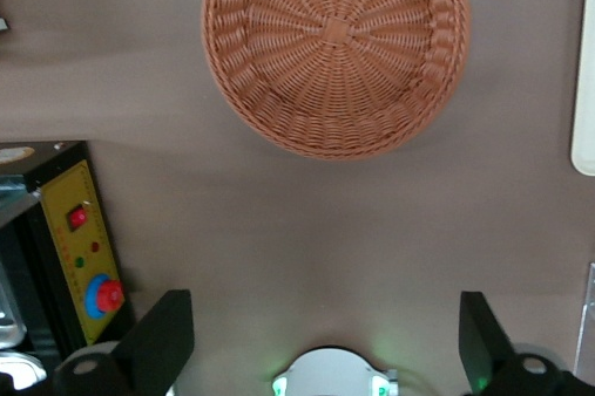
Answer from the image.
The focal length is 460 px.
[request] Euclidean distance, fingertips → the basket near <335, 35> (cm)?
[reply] about 42.0 cm
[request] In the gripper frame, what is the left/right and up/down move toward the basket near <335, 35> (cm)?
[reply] 1.9 cm to the left, 12.6 cm up
